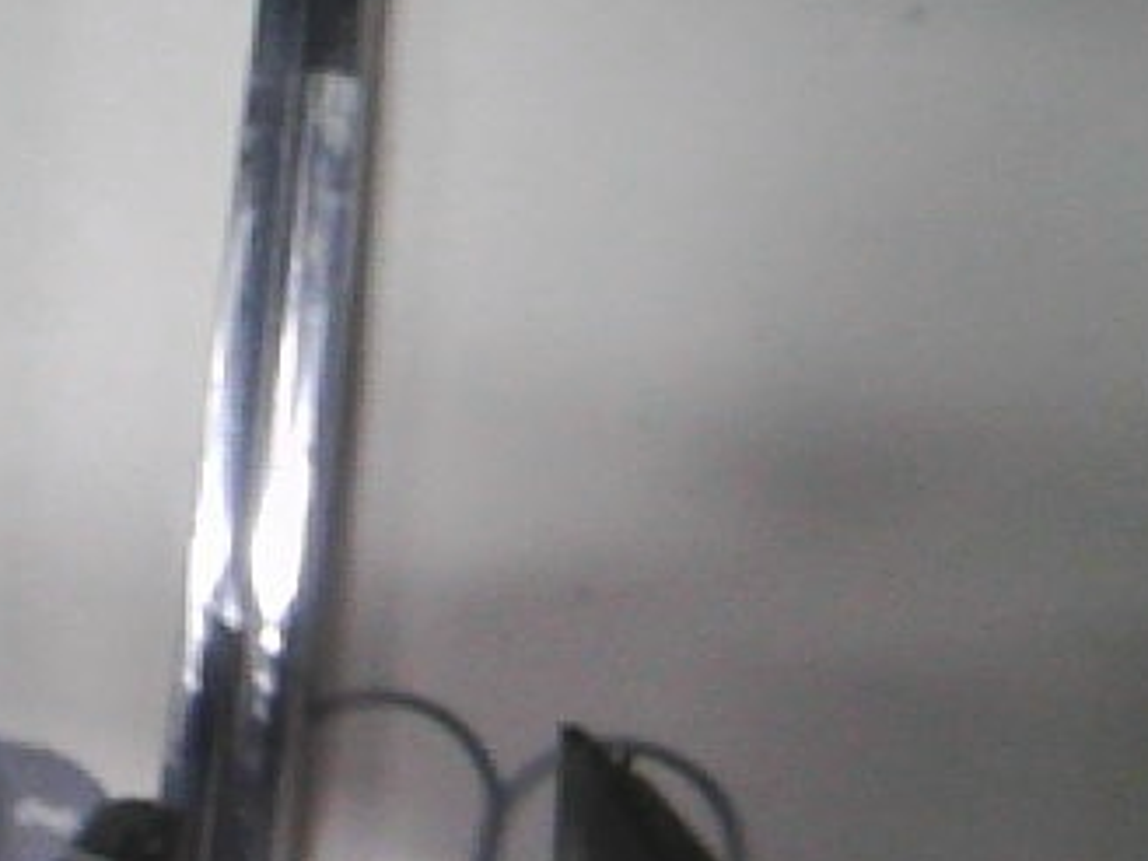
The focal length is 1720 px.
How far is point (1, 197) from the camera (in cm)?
15.4
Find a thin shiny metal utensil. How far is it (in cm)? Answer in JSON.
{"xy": [281, 351], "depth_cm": 15.2}
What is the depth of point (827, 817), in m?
0.15
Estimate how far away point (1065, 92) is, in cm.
13.7
